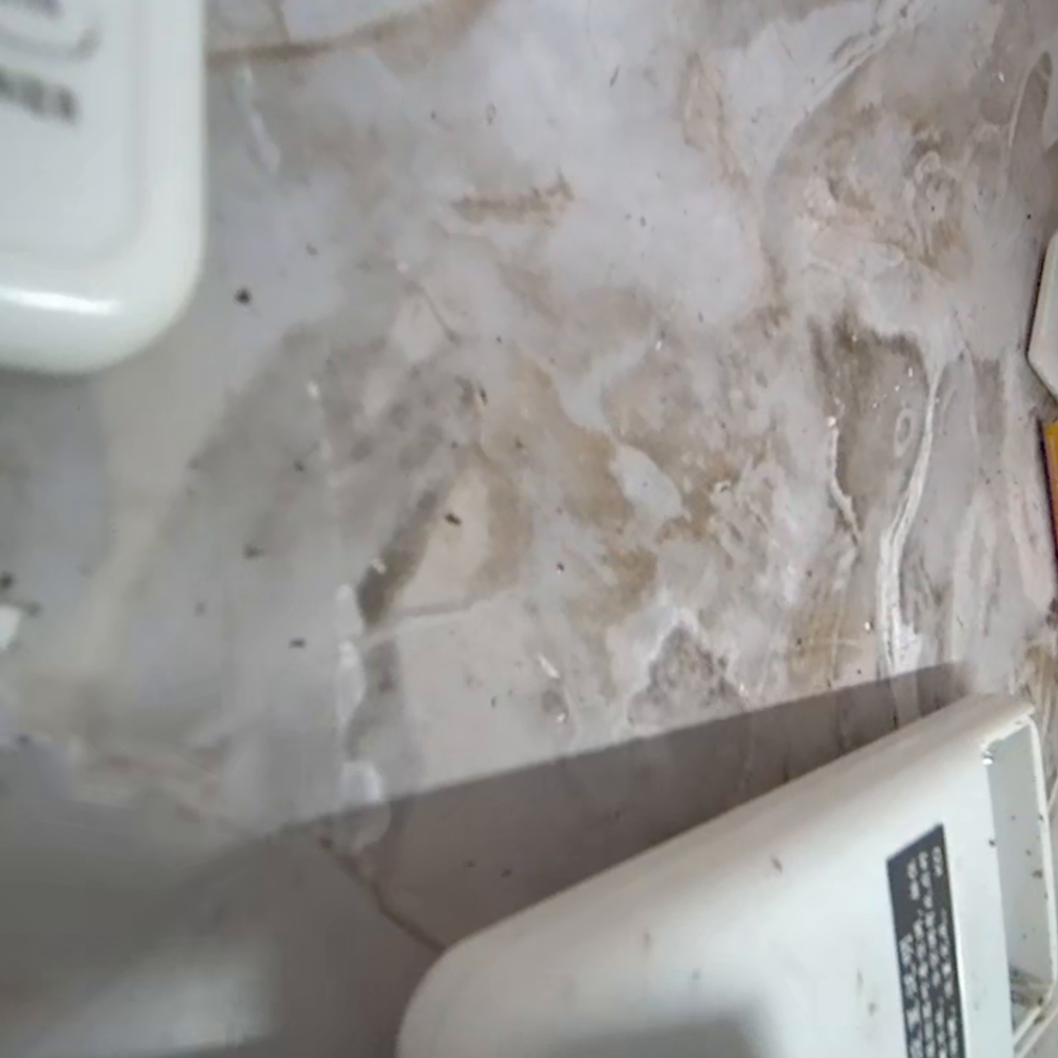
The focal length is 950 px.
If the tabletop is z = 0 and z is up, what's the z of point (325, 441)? 0.000m
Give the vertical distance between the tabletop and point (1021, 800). 0.019m
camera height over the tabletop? 0.091m
